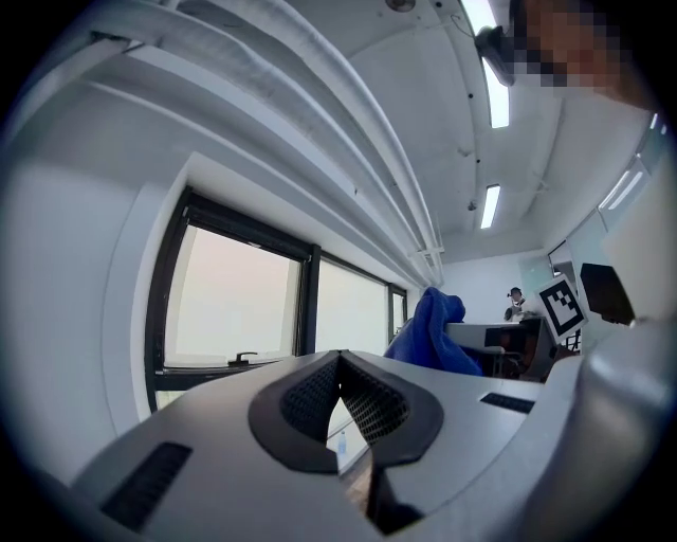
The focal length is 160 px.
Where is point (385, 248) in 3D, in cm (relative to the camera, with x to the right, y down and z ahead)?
(48.1, -24.5, 160.5)

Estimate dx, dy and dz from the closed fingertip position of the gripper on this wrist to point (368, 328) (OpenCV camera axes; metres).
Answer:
(0.357, 0.649, 1.781)

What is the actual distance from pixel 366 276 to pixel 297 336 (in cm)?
117.5

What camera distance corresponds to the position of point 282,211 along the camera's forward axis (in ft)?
2.690

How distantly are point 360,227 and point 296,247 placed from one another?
1.722 feet

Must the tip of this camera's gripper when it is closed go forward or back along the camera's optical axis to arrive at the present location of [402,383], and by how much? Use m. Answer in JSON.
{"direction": "back", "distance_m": 0.043}

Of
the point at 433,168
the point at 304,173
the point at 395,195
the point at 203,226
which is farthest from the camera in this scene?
the point at 433,168

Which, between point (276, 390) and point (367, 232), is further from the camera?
point (367, 232)

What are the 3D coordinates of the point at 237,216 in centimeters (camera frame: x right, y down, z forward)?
(-58.6, -32.0, 80.6)

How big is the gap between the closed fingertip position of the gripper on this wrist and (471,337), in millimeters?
136

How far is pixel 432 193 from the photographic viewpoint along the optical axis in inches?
90.39

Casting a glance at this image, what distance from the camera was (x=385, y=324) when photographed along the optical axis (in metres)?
2.305

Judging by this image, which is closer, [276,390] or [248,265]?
[276,390]

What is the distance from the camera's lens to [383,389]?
7.0 centimetres

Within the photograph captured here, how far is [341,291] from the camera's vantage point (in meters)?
1.575

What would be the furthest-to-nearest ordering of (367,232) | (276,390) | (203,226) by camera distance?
(367,232), (203,226), (276,390)

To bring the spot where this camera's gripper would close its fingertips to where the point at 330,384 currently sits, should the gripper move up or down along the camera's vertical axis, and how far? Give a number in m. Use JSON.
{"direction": "down", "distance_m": 0.022}

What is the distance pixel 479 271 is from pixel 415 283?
1951mm

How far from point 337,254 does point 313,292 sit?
458mm

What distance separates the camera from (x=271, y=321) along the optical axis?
97.7 cm

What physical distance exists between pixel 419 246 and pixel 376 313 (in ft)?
3.436

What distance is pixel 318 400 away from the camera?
83 millimetres

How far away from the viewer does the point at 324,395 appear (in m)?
0.088

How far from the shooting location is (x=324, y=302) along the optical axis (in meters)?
1.355

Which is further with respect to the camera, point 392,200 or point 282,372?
point 392,200

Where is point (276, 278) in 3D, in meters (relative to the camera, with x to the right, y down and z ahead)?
(-0.429, 0.049, 1.056)

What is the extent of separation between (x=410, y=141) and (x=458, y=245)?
2.840 m
